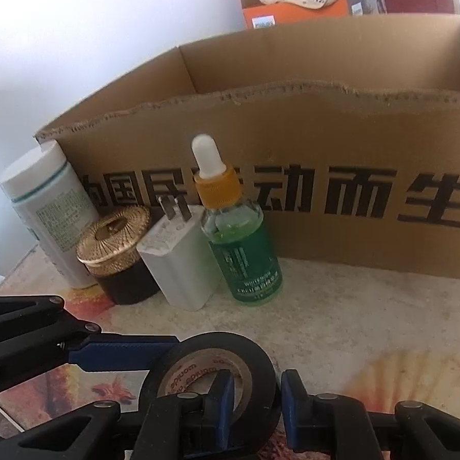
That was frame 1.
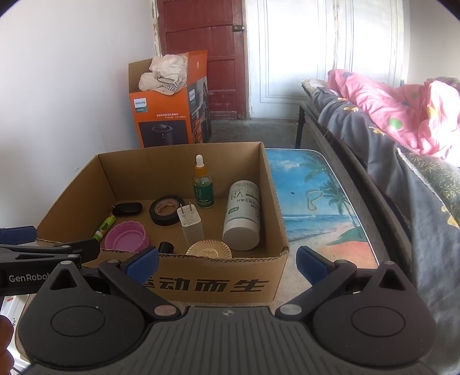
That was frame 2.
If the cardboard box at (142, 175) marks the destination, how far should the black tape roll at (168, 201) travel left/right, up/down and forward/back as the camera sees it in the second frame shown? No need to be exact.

Left by 5 cm / up by 5 cm / back by 1 cm.

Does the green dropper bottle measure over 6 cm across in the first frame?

Nope.

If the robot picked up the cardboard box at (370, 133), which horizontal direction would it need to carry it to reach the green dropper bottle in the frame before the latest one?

Left.

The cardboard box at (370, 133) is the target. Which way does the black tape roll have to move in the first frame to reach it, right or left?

Right.

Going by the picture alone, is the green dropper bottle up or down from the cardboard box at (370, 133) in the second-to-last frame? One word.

Down.

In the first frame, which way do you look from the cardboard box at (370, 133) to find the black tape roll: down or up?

Down.

